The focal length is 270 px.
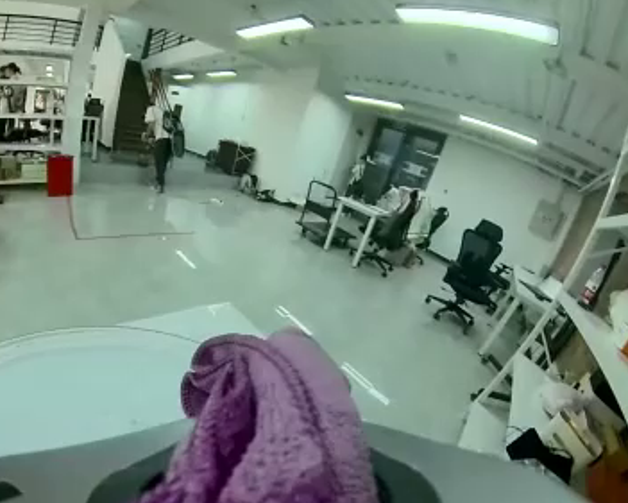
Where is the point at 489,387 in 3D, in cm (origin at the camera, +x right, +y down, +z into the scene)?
(116.6, 84.1, 150.9)

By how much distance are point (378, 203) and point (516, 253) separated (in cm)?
332.3

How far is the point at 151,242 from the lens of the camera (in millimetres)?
2429

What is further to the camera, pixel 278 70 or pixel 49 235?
pixel 278 70

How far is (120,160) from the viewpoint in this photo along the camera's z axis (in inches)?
161.19

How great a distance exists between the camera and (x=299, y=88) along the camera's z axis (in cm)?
486.7

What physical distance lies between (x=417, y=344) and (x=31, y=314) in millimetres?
3014

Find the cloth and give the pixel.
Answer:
(271, 451)

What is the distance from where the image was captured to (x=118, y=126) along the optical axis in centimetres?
489.1

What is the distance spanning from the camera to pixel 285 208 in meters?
5.37

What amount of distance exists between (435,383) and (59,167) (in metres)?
4.72

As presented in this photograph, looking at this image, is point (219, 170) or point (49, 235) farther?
point (219, 170)

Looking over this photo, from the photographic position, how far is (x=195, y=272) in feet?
7.29

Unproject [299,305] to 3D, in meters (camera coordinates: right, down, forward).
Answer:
(-0.119, 0.469, 2.326)

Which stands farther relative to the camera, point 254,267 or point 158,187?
point 158,187

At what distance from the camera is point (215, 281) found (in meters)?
2.20

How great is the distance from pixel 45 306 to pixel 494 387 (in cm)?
295.3

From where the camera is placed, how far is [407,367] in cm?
199.1

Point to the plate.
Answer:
(49,391)
